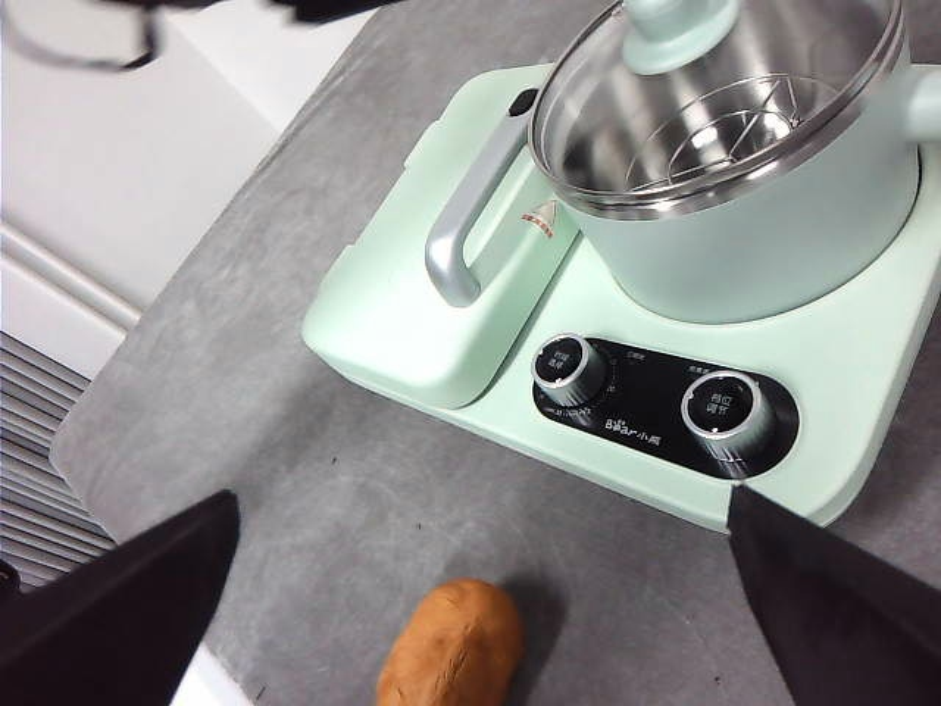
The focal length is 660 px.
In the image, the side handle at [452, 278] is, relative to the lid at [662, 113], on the left.
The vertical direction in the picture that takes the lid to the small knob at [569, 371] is down.
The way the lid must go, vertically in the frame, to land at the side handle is down.
